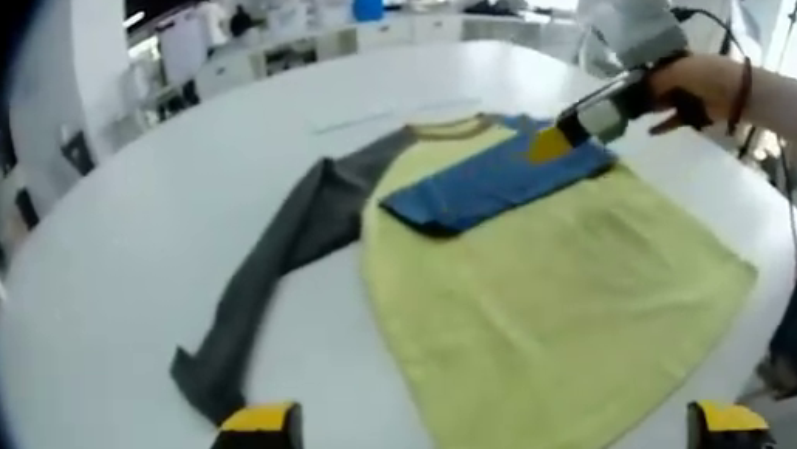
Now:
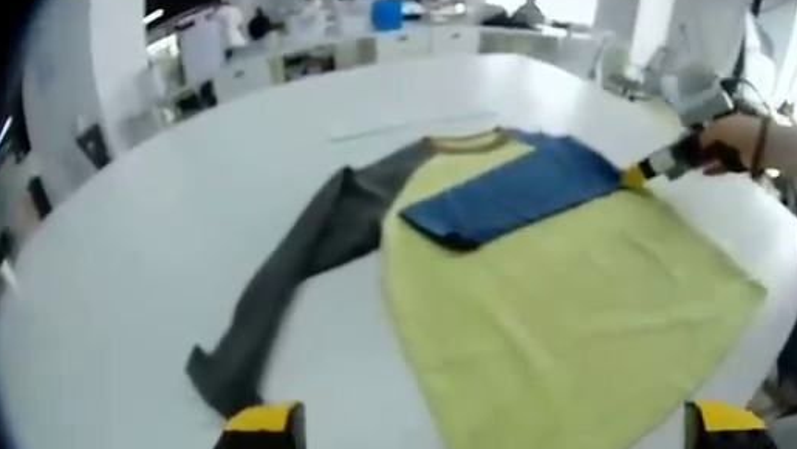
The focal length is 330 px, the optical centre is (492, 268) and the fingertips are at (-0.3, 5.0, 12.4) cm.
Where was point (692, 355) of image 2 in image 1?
[683, 341]
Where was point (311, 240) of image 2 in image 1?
[291, 234]
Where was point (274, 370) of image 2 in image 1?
[256, 370]
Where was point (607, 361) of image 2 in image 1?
[595, 348]
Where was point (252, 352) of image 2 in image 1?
[234, 351]
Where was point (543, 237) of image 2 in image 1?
[527, 222]
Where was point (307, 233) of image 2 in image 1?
[286, 227]
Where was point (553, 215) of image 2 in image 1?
[537, 200]
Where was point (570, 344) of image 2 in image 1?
[556, 332]
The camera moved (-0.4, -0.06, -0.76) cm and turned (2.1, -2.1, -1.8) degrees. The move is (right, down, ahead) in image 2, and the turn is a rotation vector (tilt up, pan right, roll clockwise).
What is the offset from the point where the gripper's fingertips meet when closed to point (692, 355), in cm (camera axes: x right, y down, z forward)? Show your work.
Same point in image 1: (683, 341)
Lens distortion: too large to triangulate
Depth: about 22.9 cm
Right of the camera: about 16.5 cm
Down from the camera: about 7.2 cm
From the fingertips = (right, down, depth) - fingertips = (16.5, 7.2, 22.9) - (-0.3, 5.0, 12.4) = (16.8, 2.2, 10.5) cm
Would the fingertips close on that exact spot? no
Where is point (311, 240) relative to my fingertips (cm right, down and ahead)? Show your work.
Same point in image 1: (291, 234)
Lens distortion: too large to triangulate
Depth: about 27.3 cm
Right of the camera: about -16.8 cm
Down from the camera: about -2.6 cm
From the fingertips = (right, down, depth) - fingertips = (-16.8, -2.6, 27.3) - (-0.3, 5.0, 12.4) = (-16.5, -7.6, 14.9) cm
Would the fingertips close on that exact spot? no
